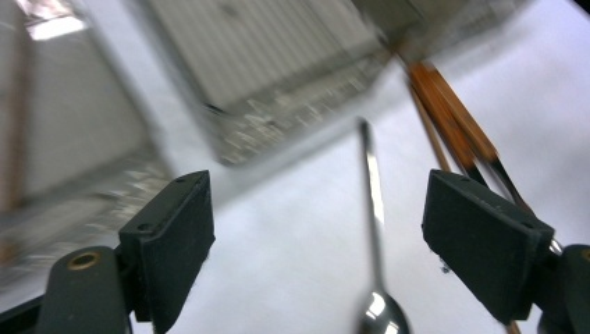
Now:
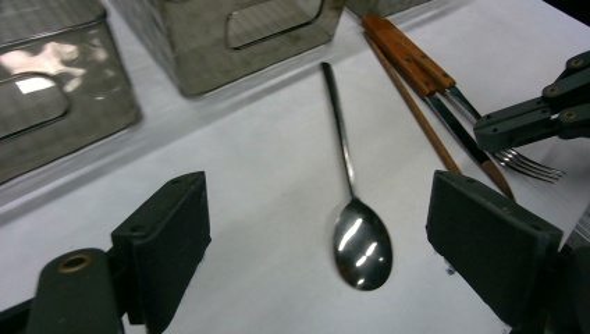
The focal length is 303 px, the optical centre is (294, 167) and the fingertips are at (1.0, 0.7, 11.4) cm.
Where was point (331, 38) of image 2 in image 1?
[371, 84]
